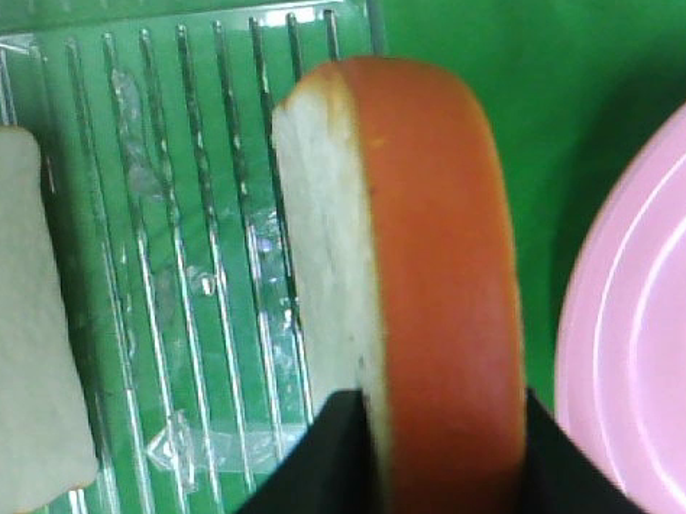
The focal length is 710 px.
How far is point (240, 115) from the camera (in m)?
0.214
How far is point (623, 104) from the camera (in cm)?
21.4
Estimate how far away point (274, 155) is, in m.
0.214
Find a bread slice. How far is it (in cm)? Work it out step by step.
Pixel: (29, 439)
Edges: (31, 138), (31, 510)
Size in pixels = 510 - 138 = 372 px
Actual size ~ 10.3 cm
Depth = focal length * actual size / size in pixels = 710 * 10.3 / 372 = 19.7 cm
